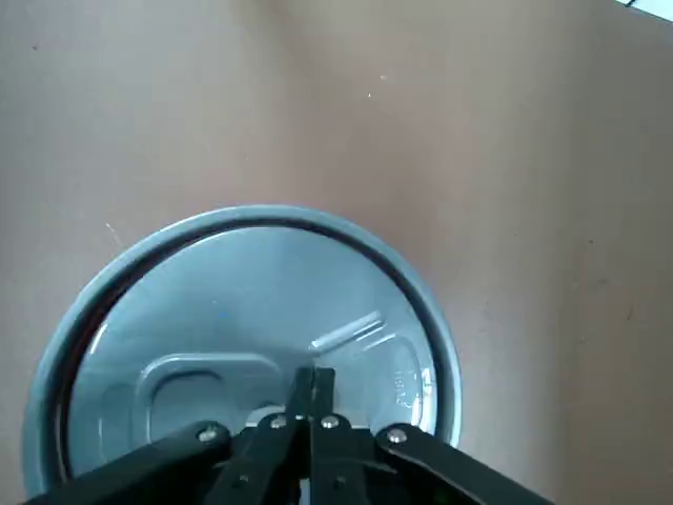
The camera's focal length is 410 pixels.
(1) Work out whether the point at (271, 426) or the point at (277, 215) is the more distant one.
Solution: point at (277, 215)
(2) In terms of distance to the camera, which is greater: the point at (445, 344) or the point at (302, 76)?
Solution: point at (302, 76)
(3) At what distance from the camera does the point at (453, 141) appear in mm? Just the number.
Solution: 426
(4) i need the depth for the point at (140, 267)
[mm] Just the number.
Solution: 153
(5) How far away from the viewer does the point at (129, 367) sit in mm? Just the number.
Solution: 150
